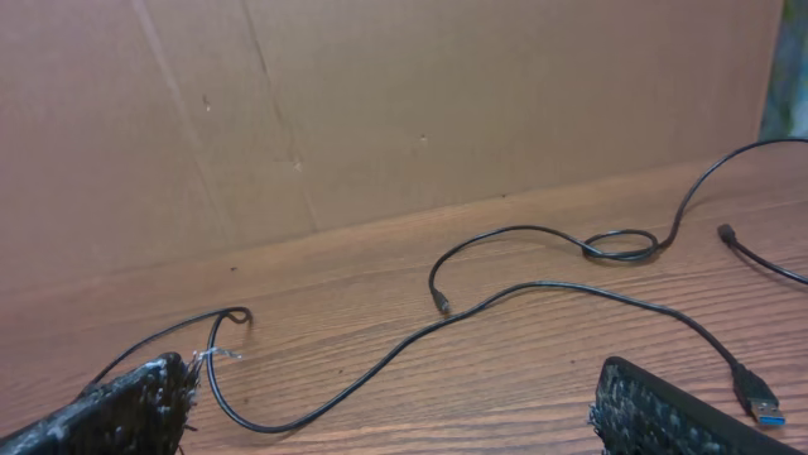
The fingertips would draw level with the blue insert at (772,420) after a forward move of 10 cm.
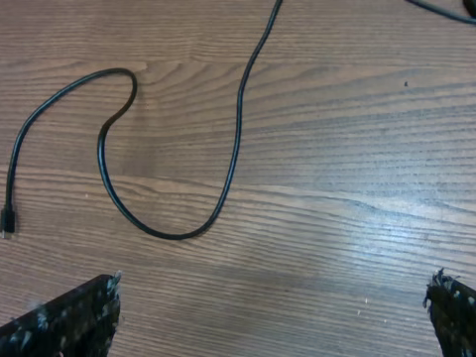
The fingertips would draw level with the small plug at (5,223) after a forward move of 18 cm.
